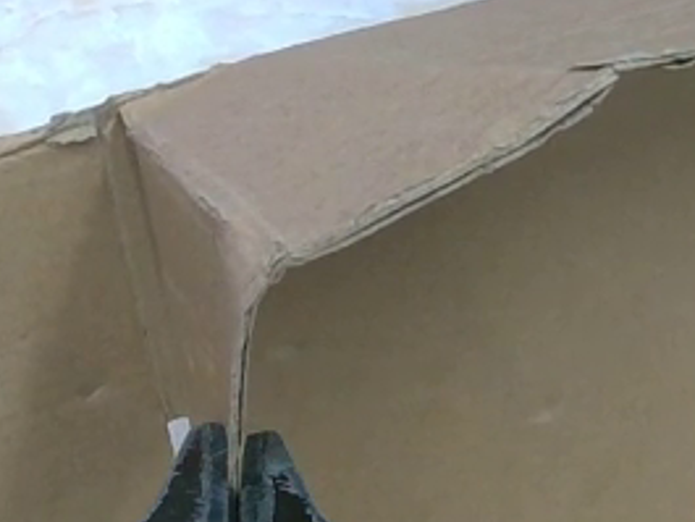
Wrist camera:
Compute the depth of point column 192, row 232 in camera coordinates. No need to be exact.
Roughly 5 inches.
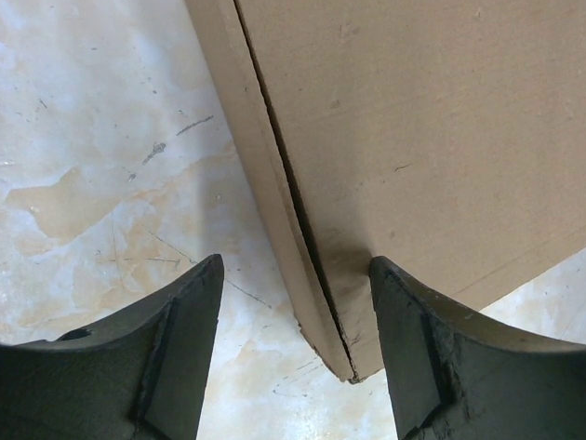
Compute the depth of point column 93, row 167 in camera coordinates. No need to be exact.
Roughly 6 inches.
